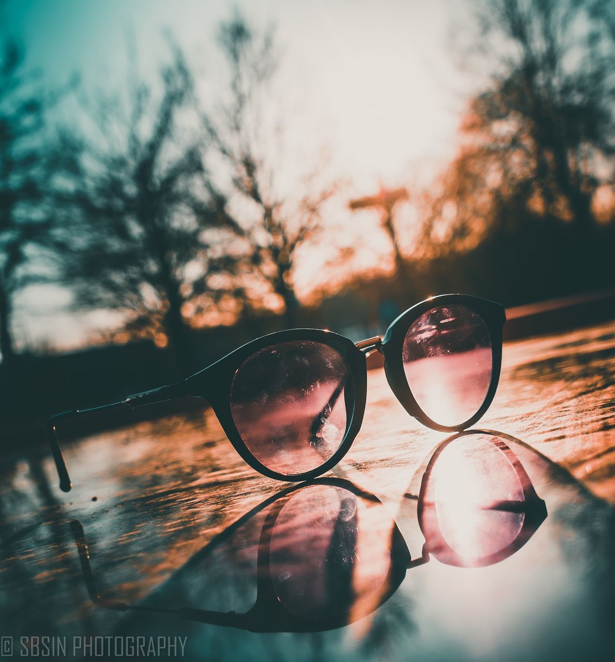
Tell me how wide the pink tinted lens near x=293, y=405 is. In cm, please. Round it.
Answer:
5
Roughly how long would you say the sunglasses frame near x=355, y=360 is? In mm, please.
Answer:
159
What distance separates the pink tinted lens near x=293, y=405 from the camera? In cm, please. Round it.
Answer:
26
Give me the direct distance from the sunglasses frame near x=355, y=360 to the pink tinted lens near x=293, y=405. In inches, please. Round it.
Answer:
1
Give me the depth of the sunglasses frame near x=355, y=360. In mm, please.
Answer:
265
